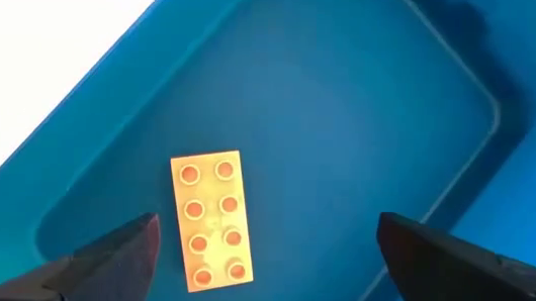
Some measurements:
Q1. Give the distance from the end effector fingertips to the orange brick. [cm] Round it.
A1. 5 centimetres

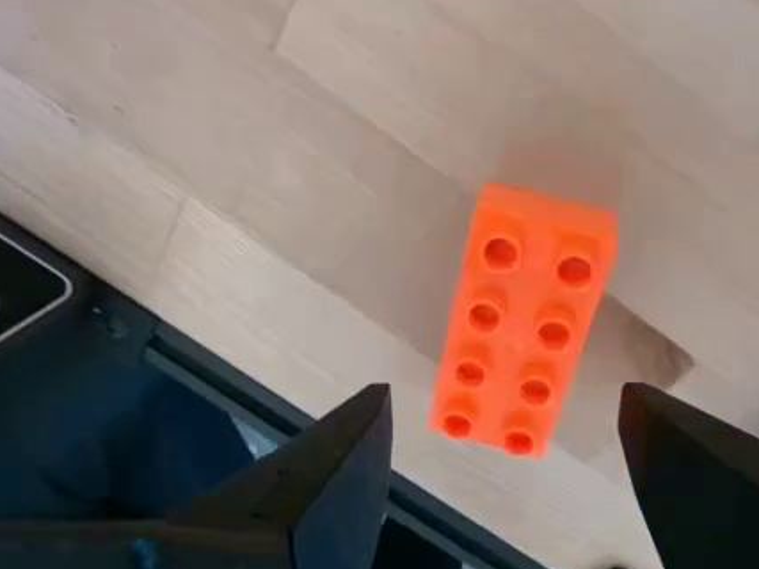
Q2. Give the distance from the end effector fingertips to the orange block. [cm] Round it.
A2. 3 centimetres

